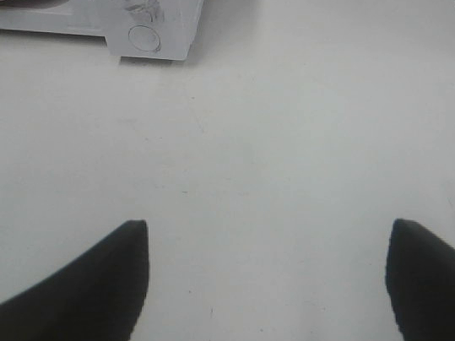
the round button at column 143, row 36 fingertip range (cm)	42.7
